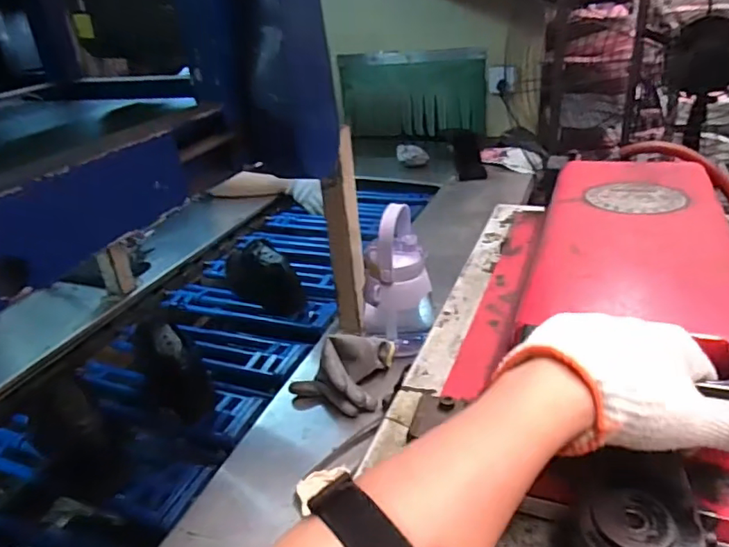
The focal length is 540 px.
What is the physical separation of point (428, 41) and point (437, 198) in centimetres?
76.8

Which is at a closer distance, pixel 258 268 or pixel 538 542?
pixel 538 542

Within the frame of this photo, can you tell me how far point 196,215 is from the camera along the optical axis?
161.1 centimetres

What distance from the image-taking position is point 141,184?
1.544 ft

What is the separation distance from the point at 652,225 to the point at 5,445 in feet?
2.865

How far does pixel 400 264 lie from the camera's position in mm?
776

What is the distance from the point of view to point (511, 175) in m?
1.558

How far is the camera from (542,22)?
1.707 metres

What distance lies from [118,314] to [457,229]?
2.417 ft

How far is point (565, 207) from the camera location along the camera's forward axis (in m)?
0.565

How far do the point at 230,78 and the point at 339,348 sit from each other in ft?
1.240

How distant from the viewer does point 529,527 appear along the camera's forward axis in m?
0.390

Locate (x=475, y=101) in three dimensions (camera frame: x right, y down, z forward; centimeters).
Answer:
(39.6, -61.4, 192.3)

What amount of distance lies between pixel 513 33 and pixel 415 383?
5.169 feet

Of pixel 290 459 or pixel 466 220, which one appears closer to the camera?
pixel 290 459

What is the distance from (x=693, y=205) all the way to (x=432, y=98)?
154.2 cm

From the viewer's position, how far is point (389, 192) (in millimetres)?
1592

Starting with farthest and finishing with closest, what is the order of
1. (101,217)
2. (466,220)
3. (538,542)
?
(466,220), (101,217), (538,542)

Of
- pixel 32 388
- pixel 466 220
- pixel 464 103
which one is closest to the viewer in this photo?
pixel 32 388

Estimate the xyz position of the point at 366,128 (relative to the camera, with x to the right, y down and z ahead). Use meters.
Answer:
(0.007, -0.569, 2.126)

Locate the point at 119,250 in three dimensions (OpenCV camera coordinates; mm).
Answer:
(-488, -46, 1076)

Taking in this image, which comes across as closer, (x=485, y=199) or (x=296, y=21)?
(x=296, y=21)

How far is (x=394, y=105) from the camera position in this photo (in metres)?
2.042
